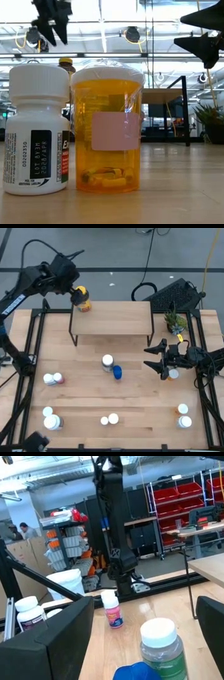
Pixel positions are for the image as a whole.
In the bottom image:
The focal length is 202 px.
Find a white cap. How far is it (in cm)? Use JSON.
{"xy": [160, 642], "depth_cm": 26.7}
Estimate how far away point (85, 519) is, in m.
3.68
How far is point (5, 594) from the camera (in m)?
0.64
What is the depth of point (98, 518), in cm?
417.3
